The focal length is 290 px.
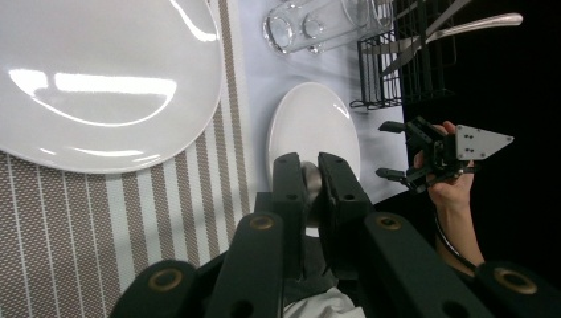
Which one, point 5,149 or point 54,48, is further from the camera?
point 54,48

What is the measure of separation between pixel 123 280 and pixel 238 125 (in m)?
0.18

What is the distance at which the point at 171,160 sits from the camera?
25.2 cm

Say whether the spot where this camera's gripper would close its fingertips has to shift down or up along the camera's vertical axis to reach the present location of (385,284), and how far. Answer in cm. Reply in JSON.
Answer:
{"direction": "down", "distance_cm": 1.8}

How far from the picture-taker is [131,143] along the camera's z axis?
0.716 feet

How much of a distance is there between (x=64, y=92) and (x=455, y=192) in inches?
20.68

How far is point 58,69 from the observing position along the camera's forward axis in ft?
0.64

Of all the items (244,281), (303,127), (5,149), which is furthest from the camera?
(303,127)

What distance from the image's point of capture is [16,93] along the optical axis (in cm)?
17.6

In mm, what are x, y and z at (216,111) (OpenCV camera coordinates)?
(-65, -47, 289)

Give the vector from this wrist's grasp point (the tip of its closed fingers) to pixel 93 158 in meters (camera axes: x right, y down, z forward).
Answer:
(-0.138, -0.008, 0.082)

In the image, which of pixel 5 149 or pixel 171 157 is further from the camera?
pixel 171 157

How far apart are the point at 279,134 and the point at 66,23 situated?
21.5 cm

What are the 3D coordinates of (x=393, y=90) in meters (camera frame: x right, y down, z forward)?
(0.238, -0.143, 0.603)

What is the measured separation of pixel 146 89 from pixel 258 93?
0.432 feet

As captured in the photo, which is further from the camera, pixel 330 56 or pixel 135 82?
pixel 330 56

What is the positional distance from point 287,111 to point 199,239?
0.18 metres

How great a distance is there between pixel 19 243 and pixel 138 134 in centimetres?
9.9

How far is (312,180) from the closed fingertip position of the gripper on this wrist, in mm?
16

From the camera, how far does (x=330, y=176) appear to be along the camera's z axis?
93mm

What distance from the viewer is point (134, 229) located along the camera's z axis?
0.741 ft

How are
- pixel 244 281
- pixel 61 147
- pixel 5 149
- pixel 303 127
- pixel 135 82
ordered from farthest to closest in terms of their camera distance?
1. pixel 303 127
2. pixel 135 82
3. pixel 61 147
4. pixel 5 149
5. pixel 244 281

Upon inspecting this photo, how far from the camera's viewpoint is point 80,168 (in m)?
0.18

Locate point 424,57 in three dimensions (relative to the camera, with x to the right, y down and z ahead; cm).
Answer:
(20.5, -14.4, 40.7)

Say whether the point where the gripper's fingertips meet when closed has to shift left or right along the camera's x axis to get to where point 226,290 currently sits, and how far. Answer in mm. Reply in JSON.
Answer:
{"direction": "left", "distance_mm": 19}

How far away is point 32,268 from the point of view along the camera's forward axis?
180 mm

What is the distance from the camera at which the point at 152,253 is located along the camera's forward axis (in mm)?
236
